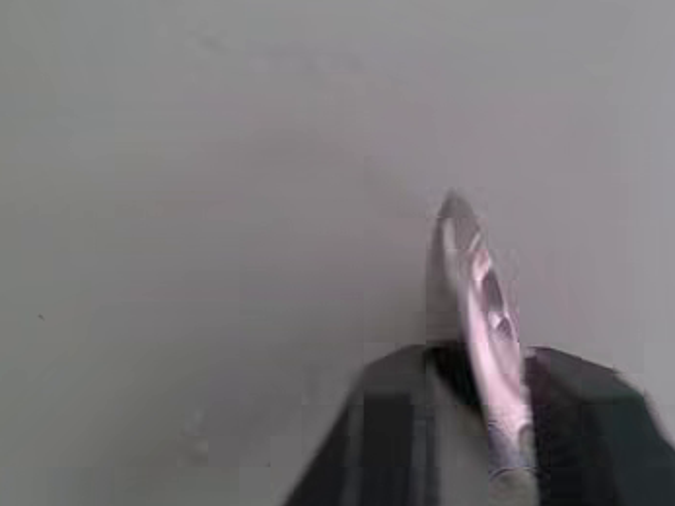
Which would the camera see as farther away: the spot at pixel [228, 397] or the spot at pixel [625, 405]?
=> the spot at pixel [228, 397]
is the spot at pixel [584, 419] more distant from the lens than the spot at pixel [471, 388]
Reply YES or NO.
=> NO
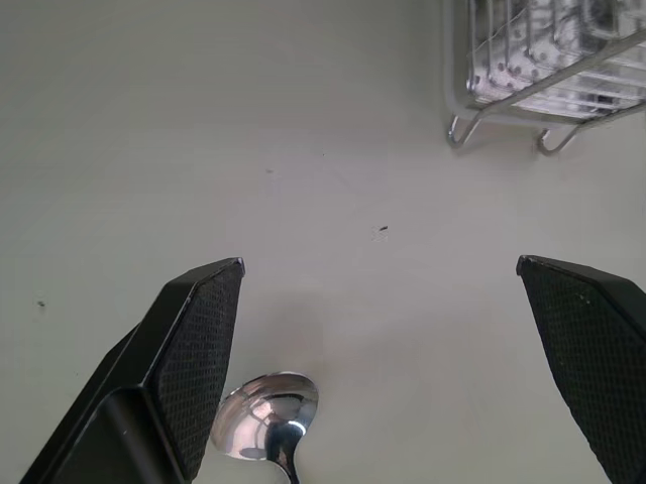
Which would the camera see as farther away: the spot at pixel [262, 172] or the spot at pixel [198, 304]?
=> the spot at pixel [262, 172]
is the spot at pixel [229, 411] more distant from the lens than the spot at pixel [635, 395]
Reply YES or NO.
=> YES
